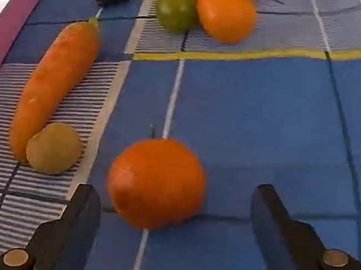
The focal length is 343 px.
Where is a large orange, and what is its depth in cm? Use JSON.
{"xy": [157, 181], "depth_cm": 11.9}
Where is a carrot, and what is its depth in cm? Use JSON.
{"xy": [56, 86], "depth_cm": 19.3}
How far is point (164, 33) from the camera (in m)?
0.24
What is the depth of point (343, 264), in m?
0.07
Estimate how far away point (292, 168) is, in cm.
15.0
